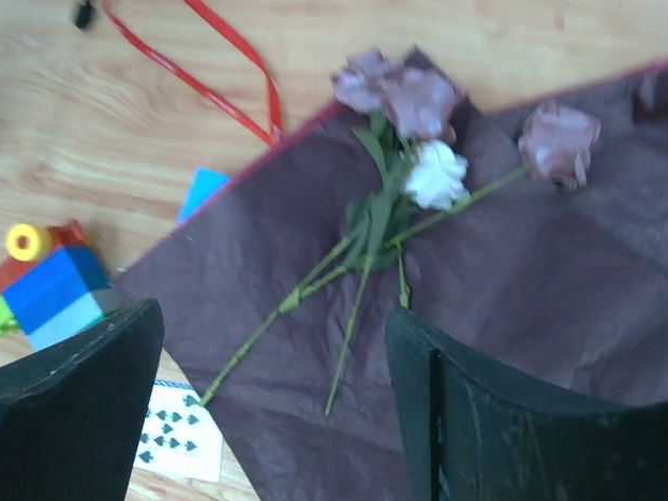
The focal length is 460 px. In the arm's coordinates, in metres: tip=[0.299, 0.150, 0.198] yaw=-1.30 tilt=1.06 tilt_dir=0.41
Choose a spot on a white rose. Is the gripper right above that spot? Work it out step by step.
White rose: pixel (435, 188)
Going straight down, the gripper lands at: (346, 320)
Gap right in the picture ≈ 0.061 m
Gap up in the picture ≈ 0.080 m
Picture right, in the arm's axes = (cos(yaw), sin(yaw)) = (cos(-1.30), sin(-1.30)) = (0.267, -0.964)
Picture up, in the arm's axes = (-sin(yaw), cos(yaw)) = (0.964, 0.267)
Move = gap right × picture right + gap up × picture up = 0.061 × (0.267, -0.964) + 0.080 × (0.964, 0.267) = (0.093, -0.037) m
Goal = tip + move = (0.299, 0.150) + (0.093, -0.037) = (0.392, 0.113) m
Length of the move = √(0.093² + (-0.037)²) = 0.100 m
Lined up (within 0.02 m)? 0.100 ≥ 0.02, so no
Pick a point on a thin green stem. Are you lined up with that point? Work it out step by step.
Thin green stem: pixel (369, 260)
Going straight down, the gripper lands at: (346, 320)
Gap right in the picture ≈ 0.018 m
Gap up in the picture ≈ 0.039 m
Picture right, in the arm's axes = (cos(yaw), sin(yaw)) = (cos(-1.30), sin(-1.30)) = (0.267, -0.964)
Picture up, in the arm's axes = (-sin(yaw), cos(yaw)) = (0.964, 0.267)
Move = gap right × picture right + gap up × picture up = 0.018 × (0.267, -0.964) + 0.039 × (0.964, 0.267) = (0.042, -0.007) m
Goal = tip + move = (0.299, 0.150) + (0.042, -0.007) = (0.341, 0.143) m
Length of the move = √(0.042² + (-0.007)²) = 0.043 m
Lined up (within 0.02 m)? 0.043 ≥ 0.02, so no
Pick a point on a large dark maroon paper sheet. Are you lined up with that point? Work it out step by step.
Large dark maroon paper sheet: pixel (580, 281)
Going straight down, the gripper lands at: (346, 320)
Gap right in the picture ≈ 0.139 m
Gap up in the picture ≈ 0.021 m
Picture right, in the arm's axes = (cos(yaw), sin(yaw)) = (cos(-1.30), sin(-1.30)) = (0.267, -0.964)
Picture up, in the arm's axes = (-sin(yaw), cos(yaw)) = (0.964, 0.267)
Move = gap right × picture right + gap up × picture up = 0.139 × (0.267, -0.964) + 0.021 × (0.964, 0.267) = (0.057, -0.128) m
Goal = tip + move = (0.299, 0.150) + (0.057, -0.128) = (0.356, 0.022) m
Length of the move = √(0.057² + (-0.128)²) = 0.140 m
Lined up (within 0.02 m)? 0.140 ≥ 0.02, so no
